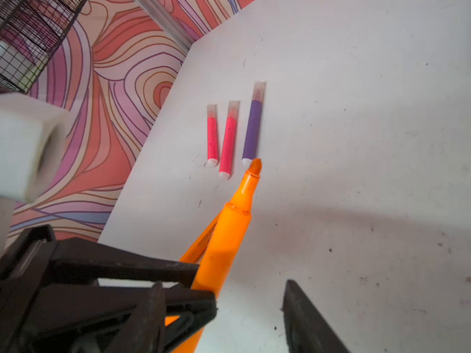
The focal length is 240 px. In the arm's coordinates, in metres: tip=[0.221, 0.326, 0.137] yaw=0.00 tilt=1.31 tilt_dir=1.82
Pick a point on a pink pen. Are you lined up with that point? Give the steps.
Pink pen: at (232, 117)
Spot straight below the gripper: (342, 333)
Error right in the picture ~ -0.070 m
Error up in the picture ~ 0.266 m
Picture right, in the arm's axes = (cos(yaw), sin(yaw)) = (cos(0.00), sin(0.00)) = (1.000, 0.000)
Picture up, in the arm's axes = (-sin(yaw), cos(yaw)) = (0.000, 1.000)
Move = error right * picture right + error up * picture up = -0.070 * (1.000, 0.000) + 0.266 * (0.000, 1.000) = (-0.070, 0.266) m
Goal = tip + move = (0.221, 0.326) + (-0.070, 0.266) = (0.151, 0.592) m
Distance to move = sqrt((-0.070)**2 + 0.266**2) = 0.275 m
Lined up (within 0.02 m)? 0.275 >= 0.02, so no
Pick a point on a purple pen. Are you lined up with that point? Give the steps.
Purple pen: at (260, 85)
Spot straight below the gripper: (342, 333)
Error right in the picture ~ -0.013 m
Error up in the picture ~ 0.293 m
Picture right, in the arm's axes = (cos(yaw), sin(yaw)) = (cos(0.00), sin(0.00)) = (1.000, 0.000)
Picture up, in the arm's axes = (-sin(yaw), cos(yaw)) = (0.000, 1.000)
Move = error right * picture right + error up * picture up = -0.013 * (1.000, 0.000) + 0.293 * (0.000, 1.000) = (-0.013, 0.293) m
Goal = tip + move = (0.221, 0.326) + (-0.013, 0.293) = (0.208, 0.619) m
Distance to move = sqrt((-0.013)**2 + 0.293**2) = 0.293 m
Lined up (within 0.02 m)? 0.293 >= 0.02, so no
